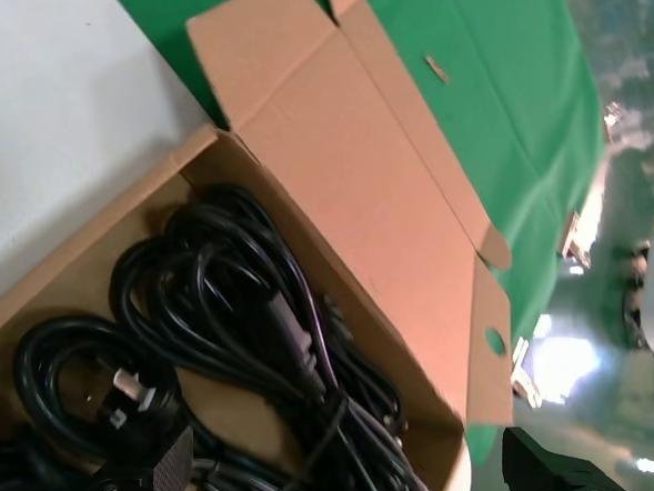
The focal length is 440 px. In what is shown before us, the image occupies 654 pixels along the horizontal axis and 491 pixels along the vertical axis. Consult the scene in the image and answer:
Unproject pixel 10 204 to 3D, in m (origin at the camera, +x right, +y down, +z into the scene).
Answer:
(-0.134, -0.017, 0.181)

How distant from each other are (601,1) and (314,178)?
13.572ft

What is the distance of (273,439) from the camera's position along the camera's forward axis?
0.256 m

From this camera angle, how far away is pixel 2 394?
17.2cm

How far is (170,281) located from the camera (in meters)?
0.208

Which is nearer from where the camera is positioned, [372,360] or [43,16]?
[43,16]

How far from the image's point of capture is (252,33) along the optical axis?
0.230m

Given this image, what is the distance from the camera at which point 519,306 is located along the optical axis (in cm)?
46.5

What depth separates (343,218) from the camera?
0.824 feet

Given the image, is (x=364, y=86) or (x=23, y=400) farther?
(x=364, y=86)

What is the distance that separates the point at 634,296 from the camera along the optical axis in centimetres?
316.0

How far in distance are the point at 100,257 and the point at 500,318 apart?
1.061 ft

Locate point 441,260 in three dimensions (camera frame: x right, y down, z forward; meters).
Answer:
(0.090, 0.012, 0.345)

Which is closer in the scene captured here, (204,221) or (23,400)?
(23,400)

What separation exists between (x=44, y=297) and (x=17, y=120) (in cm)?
7.7

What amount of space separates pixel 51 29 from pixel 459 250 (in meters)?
0.319

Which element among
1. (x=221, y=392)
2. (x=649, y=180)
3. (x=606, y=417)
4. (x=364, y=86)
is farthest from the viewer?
(x=649, y=180)

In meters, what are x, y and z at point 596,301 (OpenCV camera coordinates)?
(1.830, 0.381, 2.942)

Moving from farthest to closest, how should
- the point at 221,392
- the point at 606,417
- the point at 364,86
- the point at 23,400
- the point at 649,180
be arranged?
the point at 649,180
the point at 606,417
the point at 364,86
the point at 221,392
the point at 23,400

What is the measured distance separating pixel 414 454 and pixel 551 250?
0.350 m

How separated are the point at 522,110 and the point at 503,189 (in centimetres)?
11.3

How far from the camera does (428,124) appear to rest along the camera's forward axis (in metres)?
0.381

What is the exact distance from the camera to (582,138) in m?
0.615
